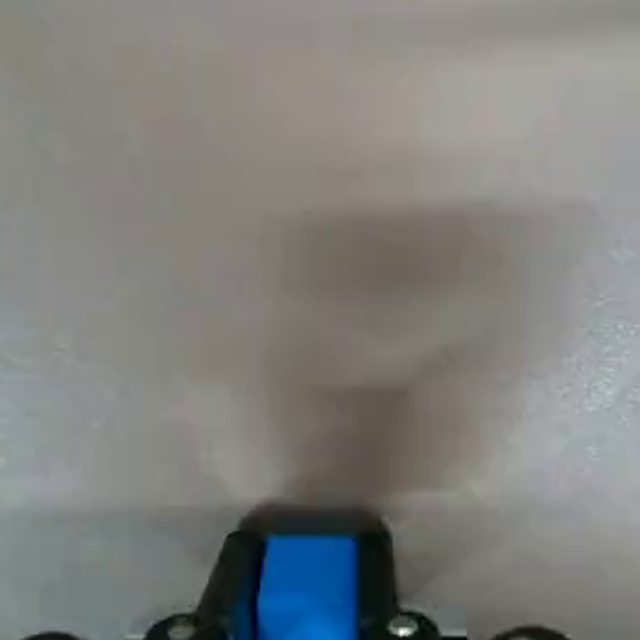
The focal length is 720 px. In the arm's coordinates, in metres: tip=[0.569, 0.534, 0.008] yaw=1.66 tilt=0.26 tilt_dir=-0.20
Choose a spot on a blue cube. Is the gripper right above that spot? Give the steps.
Blue cube: at (307, 631)
Where the gripper would land: (311, 563)
Gap right in the picture ≈ 0.003 m
Gap up in the picture ≈ 0.012 m (measured parallel to the ground, though from here the point appears below the landing spot)
Picture right, in the arm's axes = (cos(yaw), sin(yaw)) = (cos(1.66), sin(1.66)) = (-0.089, 0.996)
Picture up, in the arm's axes = (-sin(yaw), cos(yaw)) = (-0.996, -0.089)
Move = gap right × picture right + gap up × picture up = 0.003 × (-0.089, 0.996) + 0.012 × (-0.996, -0.089) = (-0.012, 0.002) m
Target = tip + move = (0.569, 0.534) + (-0.012, 0.002) = (0.557, 0.536) m
Length of the move = √((-0.012)² + 0.002²) = 0.012 m
Lined up (within 0.02 m)? 0.012 < 0.02, so yes
